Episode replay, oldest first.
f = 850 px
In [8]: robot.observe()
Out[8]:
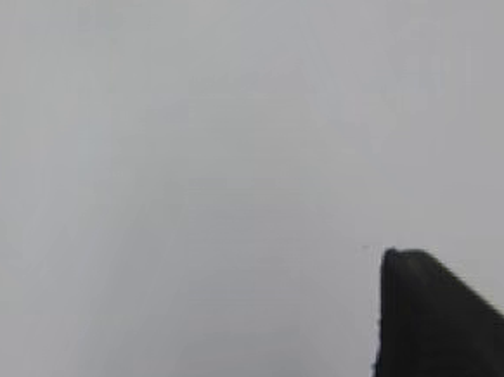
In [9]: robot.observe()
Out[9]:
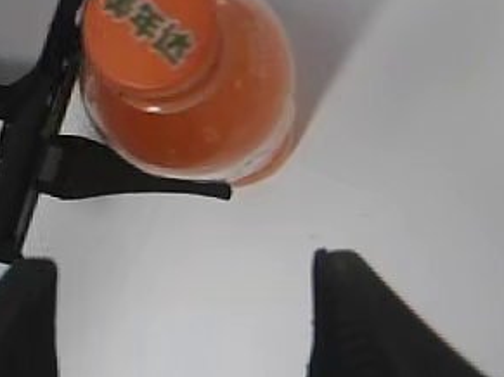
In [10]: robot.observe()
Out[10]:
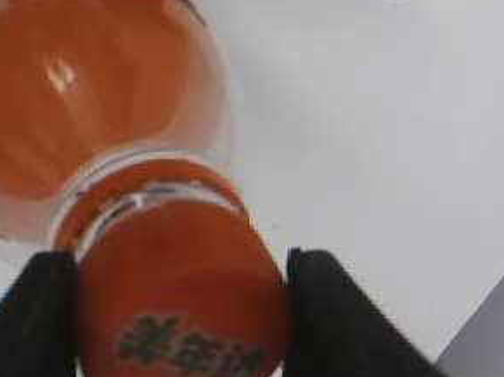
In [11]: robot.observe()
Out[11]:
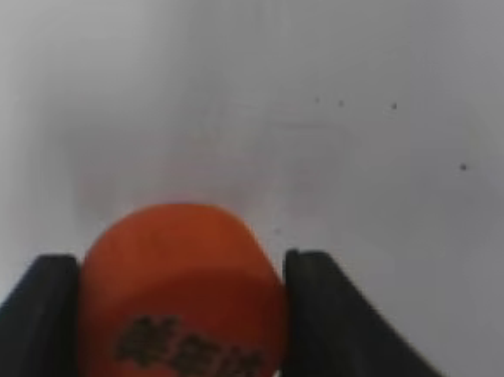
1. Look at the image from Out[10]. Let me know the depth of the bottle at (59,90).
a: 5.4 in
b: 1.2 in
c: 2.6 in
a
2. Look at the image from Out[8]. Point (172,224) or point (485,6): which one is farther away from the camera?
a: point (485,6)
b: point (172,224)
a
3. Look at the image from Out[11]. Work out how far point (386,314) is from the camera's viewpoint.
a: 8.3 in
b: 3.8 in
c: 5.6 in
c
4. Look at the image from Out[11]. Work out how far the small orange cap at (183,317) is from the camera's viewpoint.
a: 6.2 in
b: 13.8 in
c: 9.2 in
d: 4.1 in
d
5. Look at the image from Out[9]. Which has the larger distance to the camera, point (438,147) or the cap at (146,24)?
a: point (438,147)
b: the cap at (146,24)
a
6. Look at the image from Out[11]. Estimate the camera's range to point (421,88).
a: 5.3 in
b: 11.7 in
a
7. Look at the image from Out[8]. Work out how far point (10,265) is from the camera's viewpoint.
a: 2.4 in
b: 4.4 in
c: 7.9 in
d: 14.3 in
d
